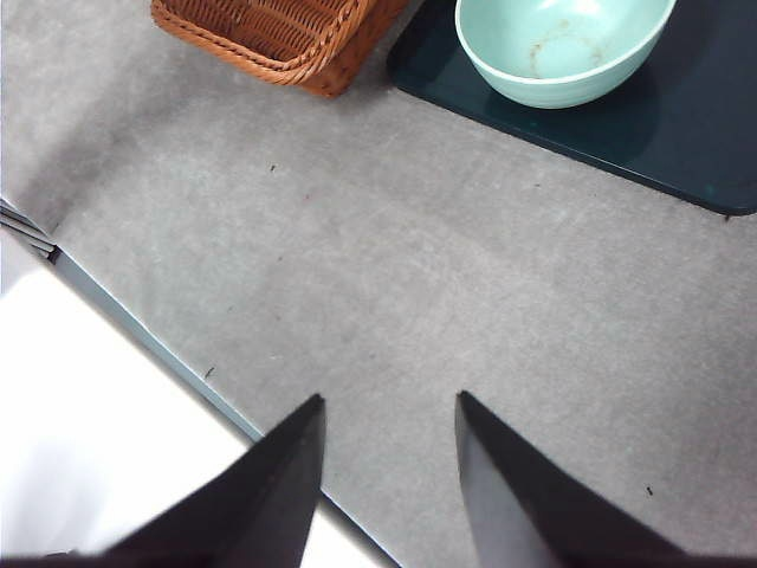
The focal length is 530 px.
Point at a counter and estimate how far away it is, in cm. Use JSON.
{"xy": [390, 296], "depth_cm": 33.9}
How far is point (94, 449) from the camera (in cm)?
37.7
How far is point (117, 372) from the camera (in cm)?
39.5
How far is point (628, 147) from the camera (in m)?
0.316
